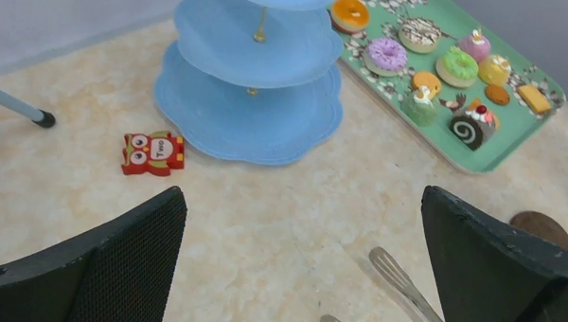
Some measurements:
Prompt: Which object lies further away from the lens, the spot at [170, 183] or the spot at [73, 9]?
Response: The spot at [73, 9].

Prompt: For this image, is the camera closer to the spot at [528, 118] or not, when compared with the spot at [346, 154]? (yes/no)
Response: No.

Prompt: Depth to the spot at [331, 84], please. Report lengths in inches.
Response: 23.6 inches.

